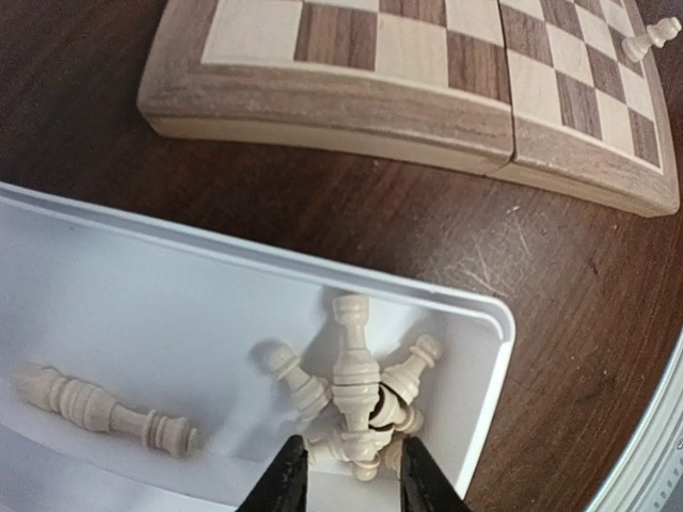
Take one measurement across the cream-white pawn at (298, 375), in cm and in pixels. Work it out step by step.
Real size ≈ 2.9 cm
Opposite edges: (276, 343), (321, 410)
Size in the image = √((321 − 276)² + (410 − 343)²) = 81 px
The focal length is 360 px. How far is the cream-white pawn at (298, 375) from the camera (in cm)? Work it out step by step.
Depth = focal length × real size / size in the image = 360 × 2.9 / 81 = 12.9 cm
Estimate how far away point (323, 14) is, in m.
0.114
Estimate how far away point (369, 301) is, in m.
0.135
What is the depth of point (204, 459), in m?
0.117
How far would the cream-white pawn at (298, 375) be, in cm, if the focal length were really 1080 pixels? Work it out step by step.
Depth = focal length × real size / size in the image = 1080 × 2.9 / 81 = 38.7 cm
